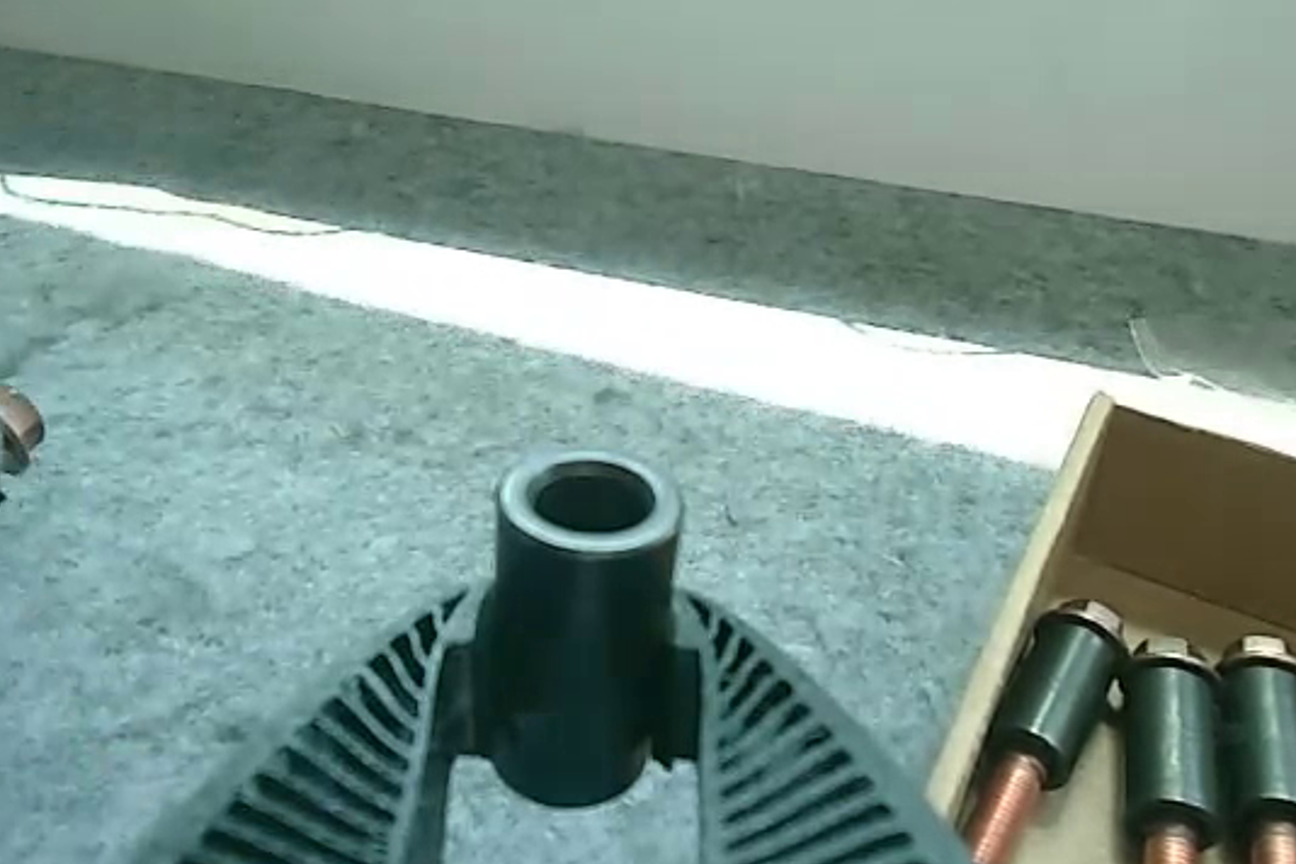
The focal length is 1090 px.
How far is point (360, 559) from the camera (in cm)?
28.8
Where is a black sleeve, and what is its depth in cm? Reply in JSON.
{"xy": [581, 622], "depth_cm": 11.0}
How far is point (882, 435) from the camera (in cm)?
33.2
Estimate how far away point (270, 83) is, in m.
0.536
